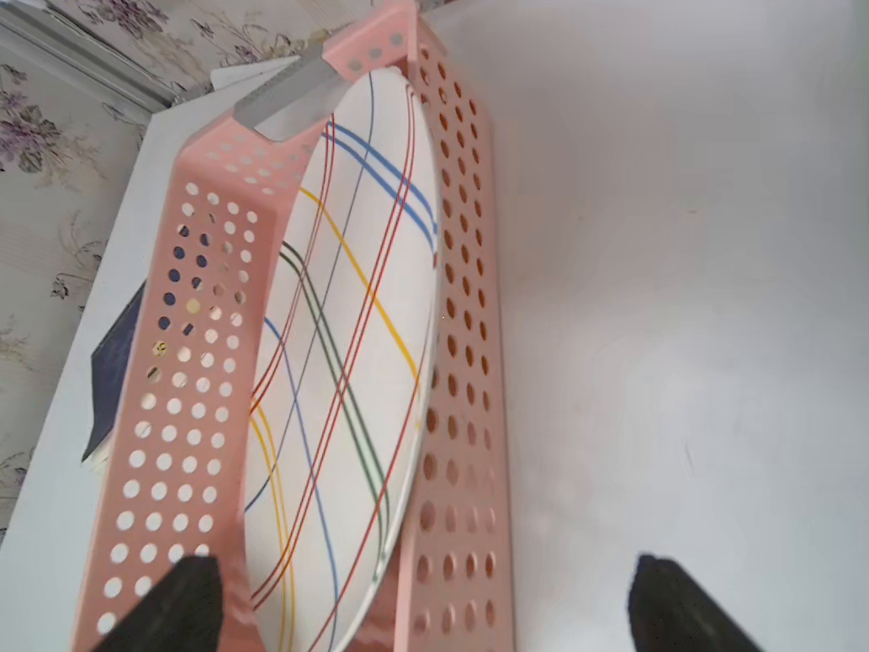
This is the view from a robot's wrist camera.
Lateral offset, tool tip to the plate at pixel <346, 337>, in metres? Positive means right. -0.032
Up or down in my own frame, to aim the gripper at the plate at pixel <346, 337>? down
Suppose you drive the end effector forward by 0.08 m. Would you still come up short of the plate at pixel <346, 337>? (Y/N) Y.
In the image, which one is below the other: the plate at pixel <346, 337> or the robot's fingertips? The robot's fingertips.
